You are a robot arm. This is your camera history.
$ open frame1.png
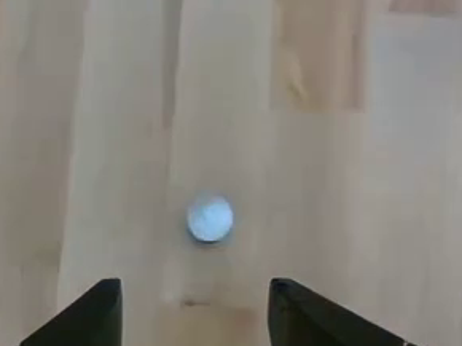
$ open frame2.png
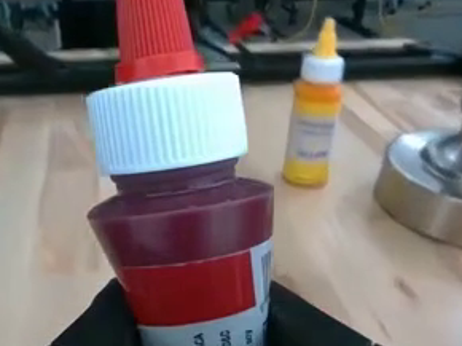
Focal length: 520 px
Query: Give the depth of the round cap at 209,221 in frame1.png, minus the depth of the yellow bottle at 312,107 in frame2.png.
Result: -135 millimeters.
